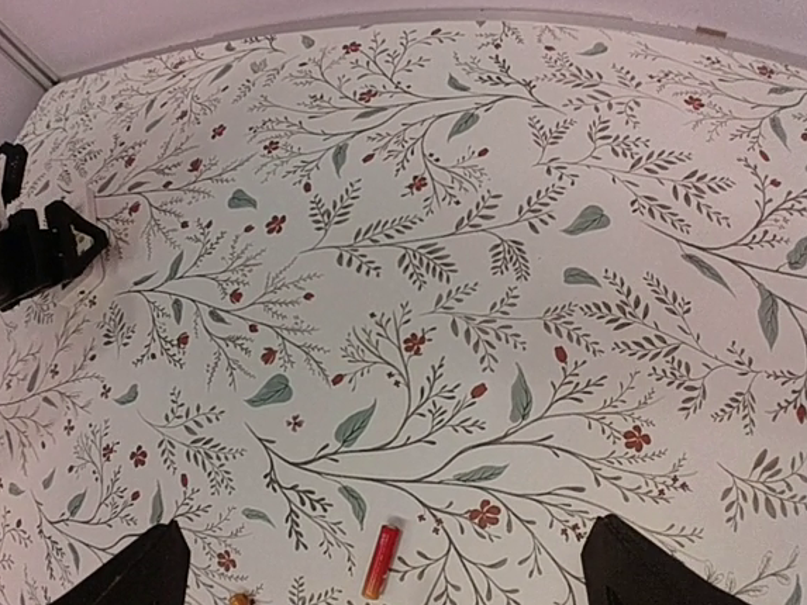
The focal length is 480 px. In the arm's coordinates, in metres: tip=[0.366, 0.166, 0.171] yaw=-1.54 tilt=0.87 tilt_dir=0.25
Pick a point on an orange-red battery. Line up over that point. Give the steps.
Orange-red battery: at (383, 555)
Spot straight below the gripper: (459, 523)
Gap right in the image ≈ -0.041 m
Gap up in the image ≈ -0.016 m
Image right, in the arm's axes = (cos(yaw), sin(yaw)) = (cos(-1.54), sin(-1.54)) = (0.031, -1.000)
Image up, in the arm's axes = (-sin(yaw), cos(yaw)) = (1.000, 0.031)
Move = gap right * image right + gap up * image up = -0.041 * (0.031, -1.000) + (-0.016) * (1.000, 0.031) = (-0.017, 0.041) m
New position = tip + move = (0.366, 0.166) + (-0.017, 0.041) = (0.349, 0.207) m
Length of the move = sqrt((-0.017)^2 + 0.041^2) = 0.044 m
Lined up already (within 0.02 m)? 0.044 >= 0.02, so no
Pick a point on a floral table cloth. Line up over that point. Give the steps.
Floral table cloth: at (475, 282)
Spot straight below the gripper: (459, 523)
Gap right in the image ≈ 0.018 m
Gap up in the image ≈ 0.139 m
Image right, in the arm's axes = (cos(yaw), sin(yaw)) = (cos(-1.54), sin(-1.54)) = (0.031, -1.000)
Image up, in the arm's axes = (-sin(yaw), cos(yaw)) = (1.000, 0.031)
Move = gap right * image right + gap up * image up = 0.018 * (0.031, -1.000) + 0.139 * (1.000, 0.031) = (0.140, -0.014) m
New position = tip + move = (0.366, 0.166) + (0.140, -0.014) = (0.506, 0.152) m
Length of the move = sqrt(0.140^2 + (-0.014)^2) = 0.141 m
Lined up already (within 0.02 m)? 0.141 >= 0.02, so no
